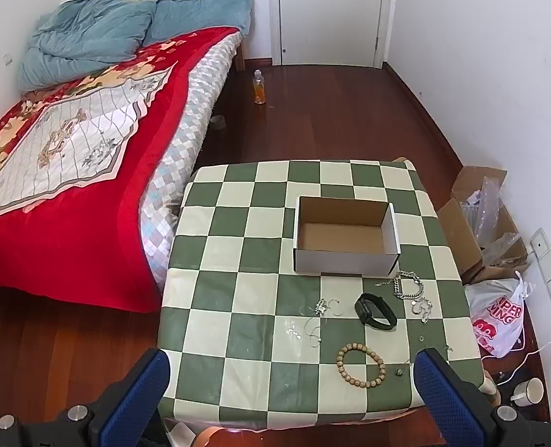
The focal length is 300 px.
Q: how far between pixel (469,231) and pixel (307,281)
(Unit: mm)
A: Approx. 701 millimetres.
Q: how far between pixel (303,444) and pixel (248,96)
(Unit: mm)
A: Approx. 1931 millimetres.
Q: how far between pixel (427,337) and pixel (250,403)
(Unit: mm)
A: Approx. 309 millimetres.
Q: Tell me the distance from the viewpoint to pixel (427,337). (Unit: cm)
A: Approx. 42.4 centimetres.
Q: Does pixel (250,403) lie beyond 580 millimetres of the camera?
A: No.
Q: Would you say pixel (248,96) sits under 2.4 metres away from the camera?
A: Yes.
